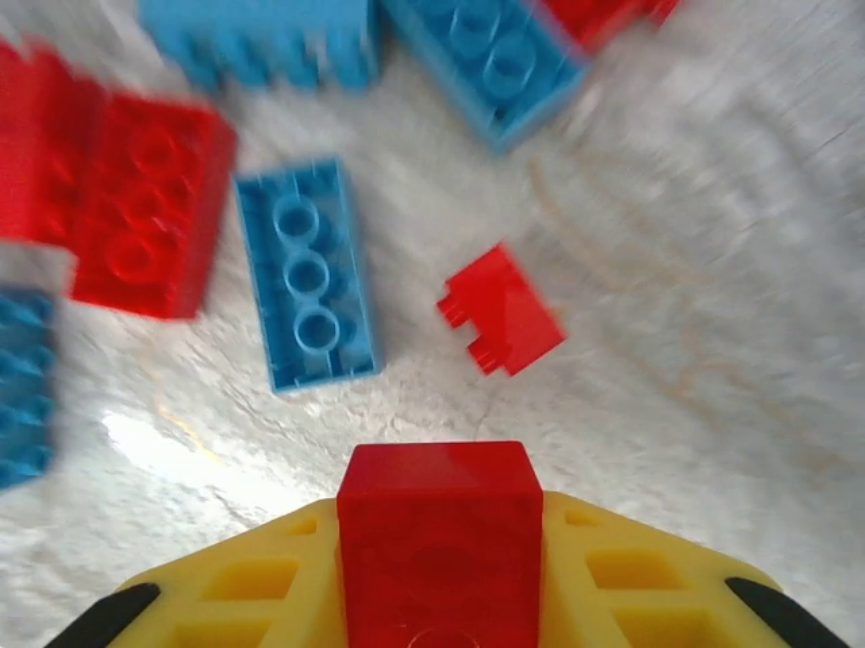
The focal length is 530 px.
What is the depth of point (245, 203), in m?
0.151
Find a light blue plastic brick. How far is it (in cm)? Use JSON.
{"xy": [299, 219], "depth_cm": 15.5}
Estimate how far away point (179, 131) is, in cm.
15.4
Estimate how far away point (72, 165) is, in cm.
15.2
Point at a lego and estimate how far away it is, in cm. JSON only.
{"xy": [491, 296], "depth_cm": 14.1}
